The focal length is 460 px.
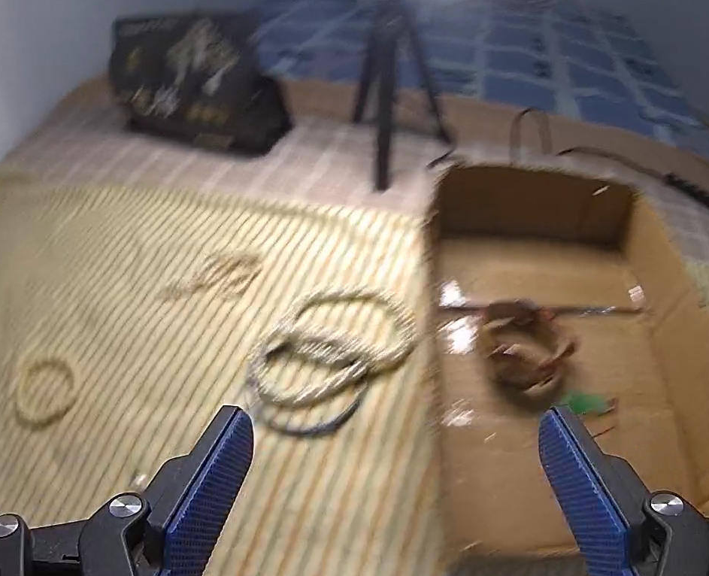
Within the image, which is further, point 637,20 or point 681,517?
point 637,20

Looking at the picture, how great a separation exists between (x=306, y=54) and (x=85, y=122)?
0.36 m

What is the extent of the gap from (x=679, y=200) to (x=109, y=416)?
0.55 m

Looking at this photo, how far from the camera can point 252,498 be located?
8.95 inches

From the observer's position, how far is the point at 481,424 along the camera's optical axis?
0.24 meters

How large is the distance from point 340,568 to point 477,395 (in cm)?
12.5

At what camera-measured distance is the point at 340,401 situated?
266 millimetres

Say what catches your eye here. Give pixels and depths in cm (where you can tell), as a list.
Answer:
- watch [522, 350]
- rope necklace [331, 365]
- cardboard box [692, 361]: 22.9 cm

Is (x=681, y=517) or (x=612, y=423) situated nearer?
(x=681, y=517)

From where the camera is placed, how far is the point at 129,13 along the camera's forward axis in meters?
0.65

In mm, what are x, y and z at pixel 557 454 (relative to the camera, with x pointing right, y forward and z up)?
(47, 96, -39)

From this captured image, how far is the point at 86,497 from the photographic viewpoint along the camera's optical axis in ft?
0.73

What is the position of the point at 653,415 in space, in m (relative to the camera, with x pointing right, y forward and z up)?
(0.184, 0.236, -0.080)

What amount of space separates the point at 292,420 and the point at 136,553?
195 mm

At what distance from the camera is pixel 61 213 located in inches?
15.75

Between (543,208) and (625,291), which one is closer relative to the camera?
(625,291)

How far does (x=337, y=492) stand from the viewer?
0.750ft

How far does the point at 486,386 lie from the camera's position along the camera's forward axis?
10.32 inches
